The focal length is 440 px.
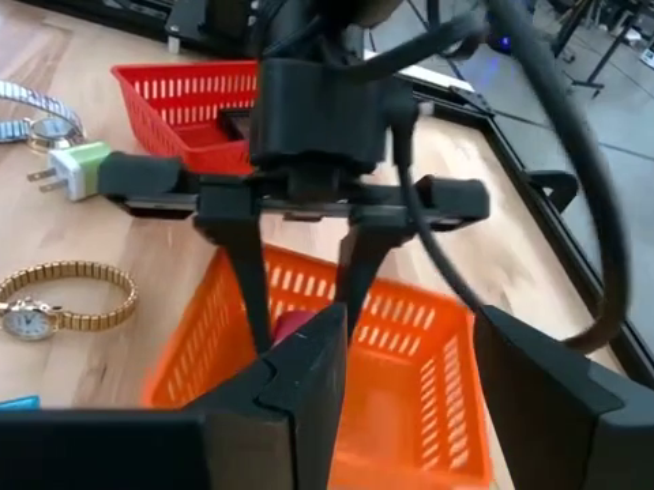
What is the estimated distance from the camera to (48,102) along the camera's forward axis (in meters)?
0.337

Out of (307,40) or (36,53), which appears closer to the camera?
(307,40)

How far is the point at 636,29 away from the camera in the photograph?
5189 millimetres

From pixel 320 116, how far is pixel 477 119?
52.4 cm

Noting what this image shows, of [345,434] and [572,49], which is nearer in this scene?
[345,434]

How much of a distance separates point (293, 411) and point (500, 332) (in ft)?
0.145

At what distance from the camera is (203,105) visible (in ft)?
1.390

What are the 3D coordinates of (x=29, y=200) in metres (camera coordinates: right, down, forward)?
(-0.194, -0.029, 0.309)

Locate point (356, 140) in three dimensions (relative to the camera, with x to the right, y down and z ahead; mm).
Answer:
(11, -39, 166)

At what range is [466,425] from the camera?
0.705 ft

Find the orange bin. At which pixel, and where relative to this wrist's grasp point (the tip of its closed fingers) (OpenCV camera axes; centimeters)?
[409,368], offset (3.4, 6.2, 18.1)

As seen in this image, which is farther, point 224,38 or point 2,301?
point 224,38

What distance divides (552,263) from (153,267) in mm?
376

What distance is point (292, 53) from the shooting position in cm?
19.4

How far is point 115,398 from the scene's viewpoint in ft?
0.768

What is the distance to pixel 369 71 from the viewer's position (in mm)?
156

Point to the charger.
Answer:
(290, 327)

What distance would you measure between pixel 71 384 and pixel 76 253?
90mm

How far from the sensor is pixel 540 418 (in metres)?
0.069
